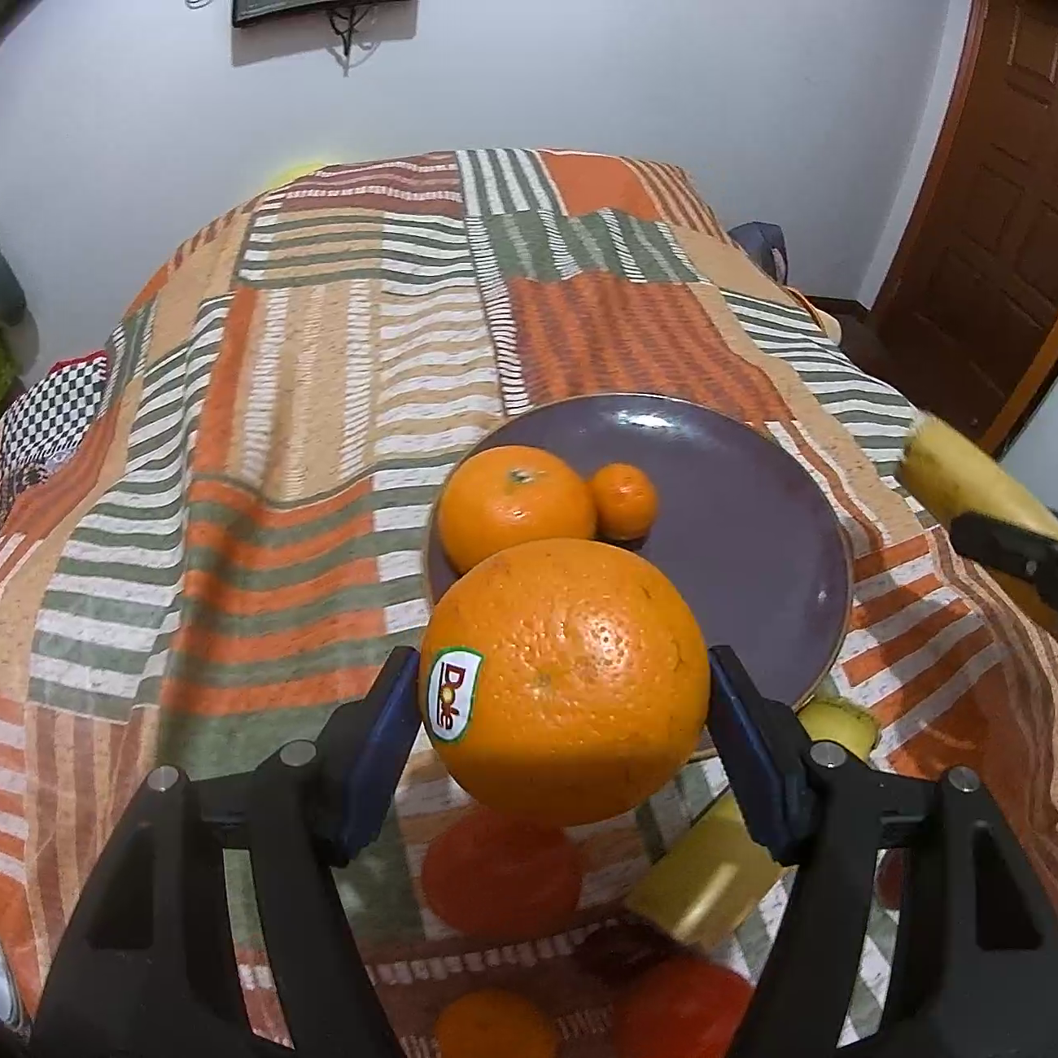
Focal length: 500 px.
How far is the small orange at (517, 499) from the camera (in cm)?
20.1
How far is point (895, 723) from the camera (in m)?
0.173
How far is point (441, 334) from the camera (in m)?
0.312
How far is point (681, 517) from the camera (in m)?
0.243
